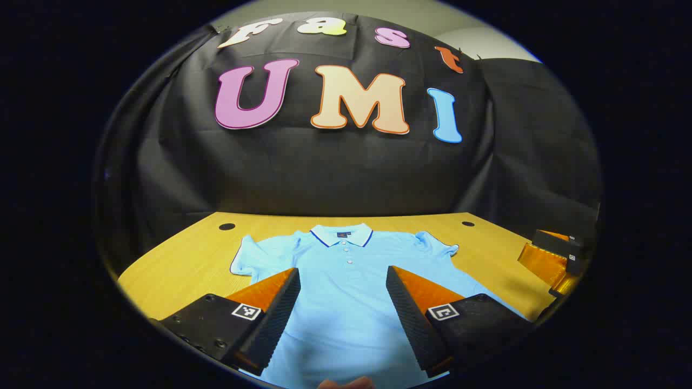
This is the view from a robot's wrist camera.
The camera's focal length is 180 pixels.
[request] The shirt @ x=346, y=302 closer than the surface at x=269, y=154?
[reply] Yes.
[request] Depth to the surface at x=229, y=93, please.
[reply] Approximately 39.0 cm.
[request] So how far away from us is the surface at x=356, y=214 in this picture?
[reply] Estimated at 60.9 cm.
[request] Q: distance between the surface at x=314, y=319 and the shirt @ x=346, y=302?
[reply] Looks like 5.7 cm.
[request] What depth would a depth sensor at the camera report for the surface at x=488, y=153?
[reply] It's about 60.0 cm away.
